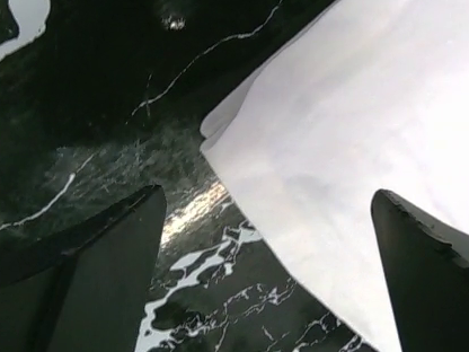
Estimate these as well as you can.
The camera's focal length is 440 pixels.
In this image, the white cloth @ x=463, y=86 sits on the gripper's right.
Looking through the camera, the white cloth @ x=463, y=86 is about 219 mm away.
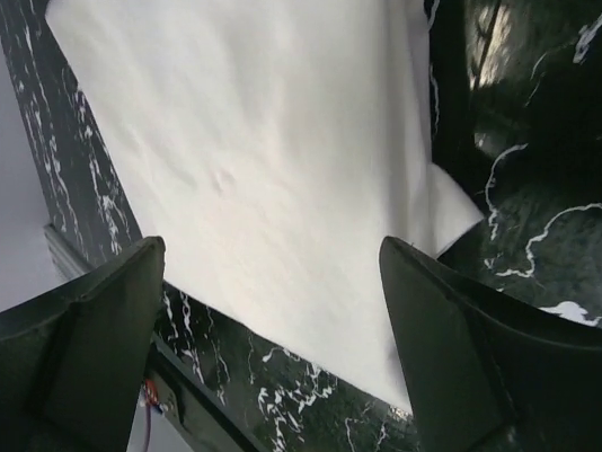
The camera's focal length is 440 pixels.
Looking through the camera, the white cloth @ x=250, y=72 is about 190 mm away.
